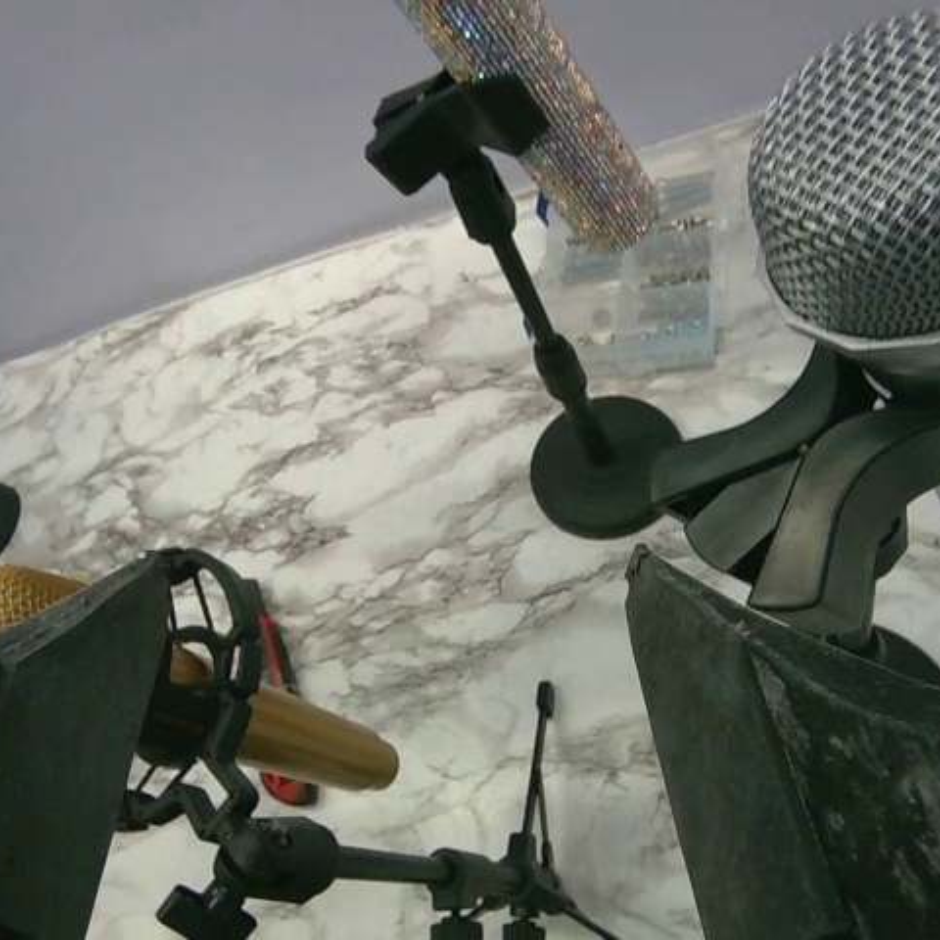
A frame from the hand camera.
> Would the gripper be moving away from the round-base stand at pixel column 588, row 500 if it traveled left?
yes
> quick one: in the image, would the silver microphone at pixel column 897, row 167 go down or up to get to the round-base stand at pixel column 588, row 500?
down
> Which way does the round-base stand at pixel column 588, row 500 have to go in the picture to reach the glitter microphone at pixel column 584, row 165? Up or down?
up
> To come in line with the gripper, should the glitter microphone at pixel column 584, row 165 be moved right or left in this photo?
left
